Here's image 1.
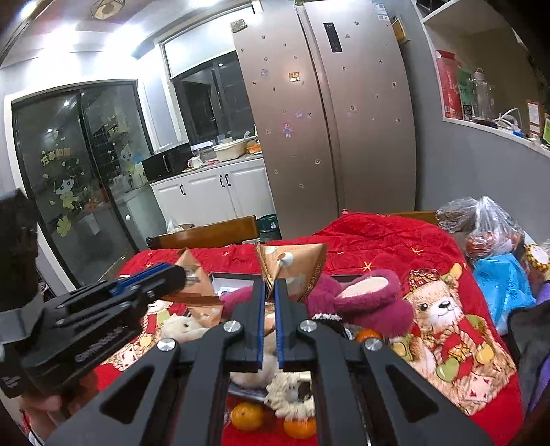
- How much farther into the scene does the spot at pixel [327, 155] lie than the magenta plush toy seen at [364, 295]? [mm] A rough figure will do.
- Roughly 861 mm farther from the camera.
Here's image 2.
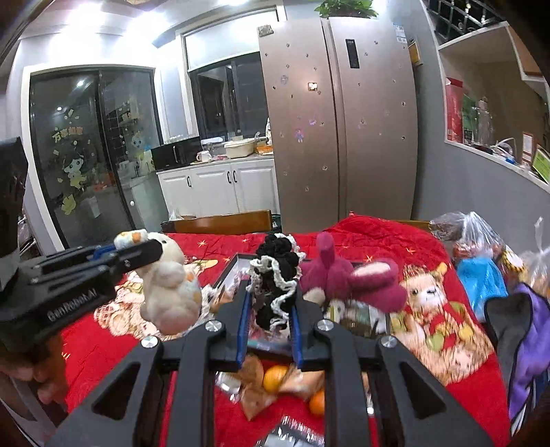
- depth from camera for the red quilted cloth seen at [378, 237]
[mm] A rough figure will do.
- Close to 490 mm.
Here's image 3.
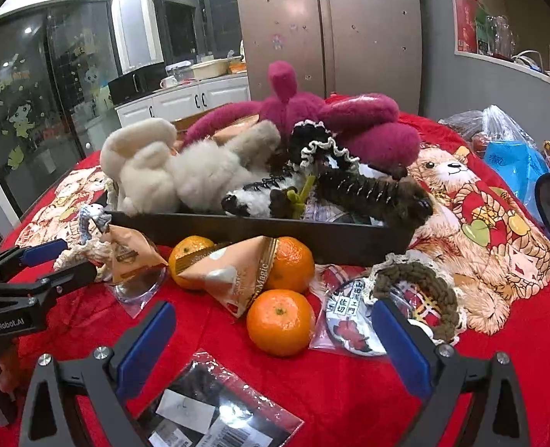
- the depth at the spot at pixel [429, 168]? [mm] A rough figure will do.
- I'd say 243 mm.
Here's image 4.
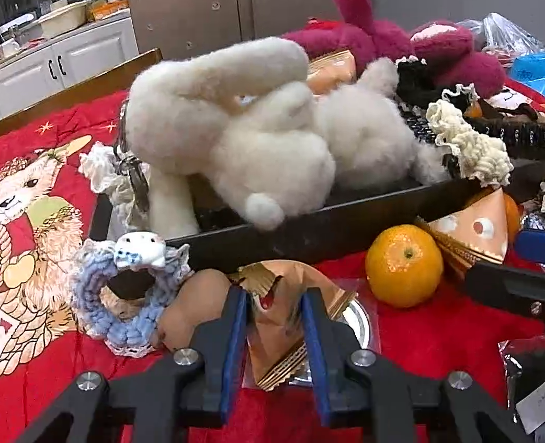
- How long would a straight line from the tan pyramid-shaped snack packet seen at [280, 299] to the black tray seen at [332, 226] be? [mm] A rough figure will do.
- Roughly 51 mm in a straight line.
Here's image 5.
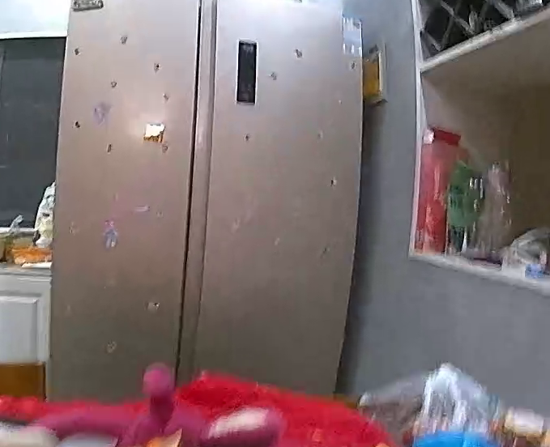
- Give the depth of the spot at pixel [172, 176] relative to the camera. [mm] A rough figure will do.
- 1388 mm from the camera.
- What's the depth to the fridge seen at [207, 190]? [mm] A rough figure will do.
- The fridge seen at [207, 190] sits about 1410 mm away.
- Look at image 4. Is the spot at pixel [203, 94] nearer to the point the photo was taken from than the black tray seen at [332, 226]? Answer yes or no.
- Yes.
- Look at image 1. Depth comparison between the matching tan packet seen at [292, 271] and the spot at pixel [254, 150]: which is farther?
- I'd go with the spot at pixel [254, 150].
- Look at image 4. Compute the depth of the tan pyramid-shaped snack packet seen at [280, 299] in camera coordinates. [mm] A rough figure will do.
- The depth is 120 mm.
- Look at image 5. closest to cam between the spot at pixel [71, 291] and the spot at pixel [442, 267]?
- The spot at pixel [442, 267] is nearer.
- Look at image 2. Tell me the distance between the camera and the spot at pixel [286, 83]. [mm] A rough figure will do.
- Around 978 mm.
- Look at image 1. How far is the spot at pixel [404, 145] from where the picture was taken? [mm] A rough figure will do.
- Around 918 mm.
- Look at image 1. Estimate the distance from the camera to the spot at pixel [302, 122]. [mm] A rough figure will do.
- About 1008 mm.
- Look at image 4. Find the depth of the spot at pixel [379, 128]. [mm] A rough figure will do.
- The depth is 151 mm.
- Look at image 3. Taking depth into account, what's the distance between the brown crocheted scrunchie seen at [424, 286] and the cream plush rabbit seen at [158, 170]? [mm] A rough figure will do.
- Close to 222 mm.
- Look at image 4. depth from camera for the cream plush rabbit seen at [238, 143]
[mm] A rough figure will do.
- Its depth is about 129 mm.
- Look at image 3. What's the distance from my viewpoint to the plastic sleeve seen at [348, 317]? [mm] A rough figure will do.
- Depth: 130 mm.
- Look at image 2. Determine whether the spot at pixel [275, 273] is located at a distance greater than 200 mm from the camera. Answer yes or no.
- No.
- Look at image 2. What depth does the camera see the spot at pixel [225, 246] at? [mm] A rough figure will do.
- Roughly 573 mm.
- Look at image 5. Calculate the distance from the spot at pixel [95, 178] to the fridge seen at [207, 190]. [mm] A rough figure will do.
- Straight line: 319 mm.
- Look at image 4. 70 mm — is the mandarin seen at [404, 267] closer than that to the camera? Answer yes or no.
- No.
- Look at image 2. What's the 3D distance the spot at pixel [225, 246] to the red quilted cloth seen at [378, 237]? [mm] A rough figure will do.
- 411 mm or so.
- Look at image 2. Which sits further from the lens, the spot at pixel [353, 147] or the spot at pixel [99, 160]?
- The more distant is the spot at pixel [99, 160].
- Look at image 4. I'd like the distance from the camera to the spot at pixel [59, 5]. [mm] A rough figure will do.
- The depth is 1100 mm.
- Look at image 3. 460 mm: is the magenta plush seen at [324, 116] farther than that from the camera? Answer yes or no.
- No.
